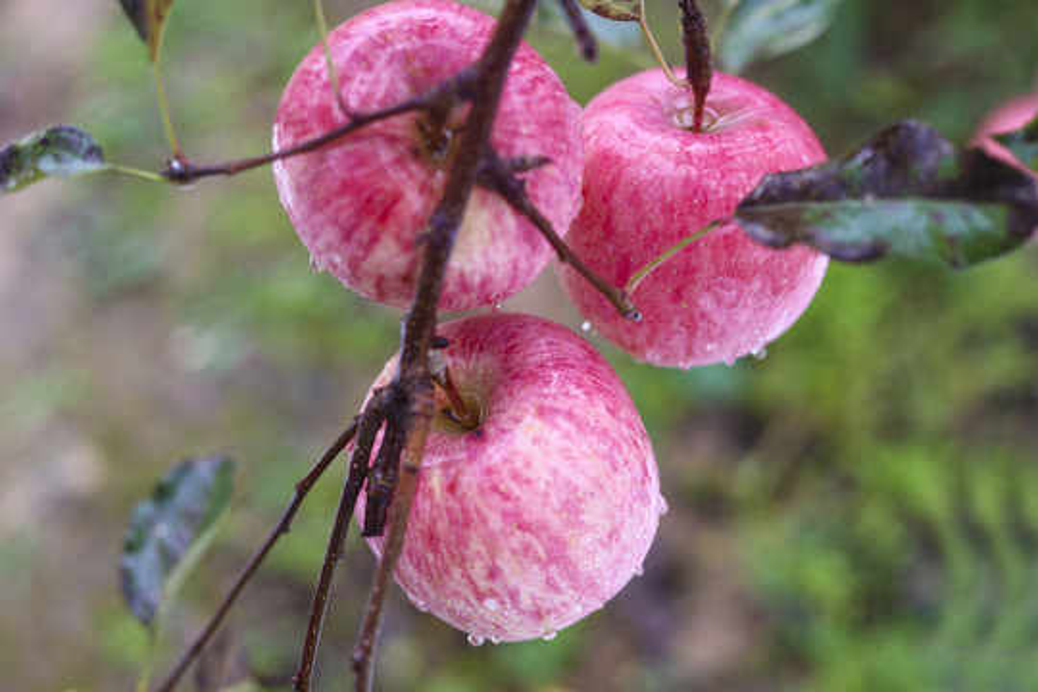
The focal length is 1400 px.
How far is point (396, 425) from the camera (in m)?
0.300
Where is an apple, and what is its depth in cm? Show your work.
Location: (527, 483)
Endpoints: (508, 641), (546, 321)
Apparent size = sqrt((546 - 508)^2 + (641 - 321)^2) = 322 px
Real size: about 7.7 cm
Distance = focal length * real size / apparent size = 1400 * 7.7 / 322 = 33.5 cm
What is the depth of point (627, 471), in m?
0.342
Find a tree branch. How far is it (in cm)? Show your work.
Location: (523, 204)
Endpoints: (485, 162), (635, 320)
Apparent size = sqrt((635 - 485)^2 + (320 - 162)^2) = 218 px
Real size: about 4.6 cm
Distance = focal length * real size / apparent size = 1400 * 4.6 / 218 = 29.5 cm
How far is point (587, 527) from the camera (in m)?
0.335
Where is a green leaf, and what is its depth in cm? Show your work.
Location: (172, 531)
Endpoints: (131, 610), (214, 456)
Apparent size = sqrt((214 - 131)^2 + (610 - 456)^2) = 175 px
Real size: about 5.5 cm
Distance = focal length * real size / apparent size = 1400 * 5.5 / 175 = 44.0 cm
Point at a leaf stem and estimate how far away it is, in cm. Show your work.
Location: (162, 97)
Endpoints: (162, 24), (175, 158)
Apparent size = sqrt((175 - 162)^2 + (158 - 24)^2) = 135 px
Real size: about 3.0 cm
Distance = focal length * real size / apparent size = 1400 * 3.0 / 135 = 31.1 cm
